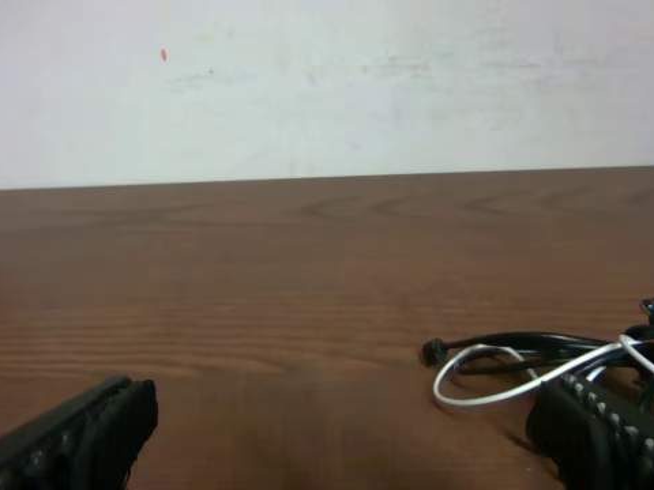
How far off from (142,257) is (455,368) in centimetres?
32.6

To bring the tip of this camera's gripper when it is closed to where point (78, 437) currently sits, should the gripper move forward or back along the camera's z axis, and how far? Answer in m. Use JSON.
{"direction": "back", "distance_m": 0.019}

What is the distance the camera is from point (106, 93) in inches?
22.07

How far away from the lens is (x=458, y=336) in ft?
1.095

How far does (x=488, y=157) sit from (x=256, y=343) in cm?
41.0

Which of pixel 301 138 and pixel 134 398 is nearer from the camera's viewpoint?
pixel 134 398

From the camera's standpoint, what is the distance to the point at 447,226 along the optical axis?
1.562 ft

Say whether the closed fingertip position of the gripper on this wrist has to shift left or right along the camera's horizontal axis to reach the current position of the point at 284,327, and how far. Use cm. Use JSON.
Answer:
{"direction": "left", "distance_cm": 3.7}

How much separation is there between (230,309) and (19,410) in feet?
0.511

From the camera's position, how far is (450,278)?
397mm

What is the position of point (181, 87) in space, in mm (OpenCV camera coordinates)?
(-179, -194, 554)

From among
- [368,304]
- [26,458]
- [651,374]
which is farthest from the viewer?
[368,304]

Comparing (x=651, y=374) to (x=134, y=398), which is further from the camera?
(x=651, y=374)

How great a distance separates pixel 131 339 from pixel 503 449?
0.919ft

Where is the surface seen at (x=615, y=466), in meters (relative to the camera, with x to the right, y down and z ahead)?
(0.049, 0.038, 0.072)

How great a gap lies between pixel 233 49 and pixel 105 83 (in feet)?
0.549

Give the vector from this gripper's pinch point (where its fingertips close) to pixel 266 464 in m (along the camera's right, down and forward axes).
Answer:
(-0.038, 0.093, 0.161)

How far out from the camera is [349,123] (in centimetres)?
56.5

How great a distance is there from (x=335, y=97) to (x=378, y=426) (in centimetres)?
40.6

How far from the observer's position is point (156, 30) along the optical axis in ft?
1.711

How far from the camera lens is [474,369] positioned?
0.297 m

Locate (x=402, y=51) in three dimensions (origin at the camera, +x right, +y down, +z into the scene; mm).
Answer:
(90, -230, 519)

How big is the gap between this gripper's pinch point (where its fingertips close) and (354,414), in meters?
0.201

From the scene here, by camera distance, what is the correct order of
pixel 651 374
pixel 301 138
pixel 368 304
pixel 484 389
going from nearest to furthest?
pixel 651 374 < pixel 484 389 < pixel 368 304 < pixel 301 138

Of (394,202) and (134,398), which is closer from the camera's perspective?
(134,398)

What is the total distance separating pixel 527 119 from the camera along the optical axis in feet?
1.818

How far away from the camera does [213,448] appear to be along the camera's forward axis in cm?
26.8
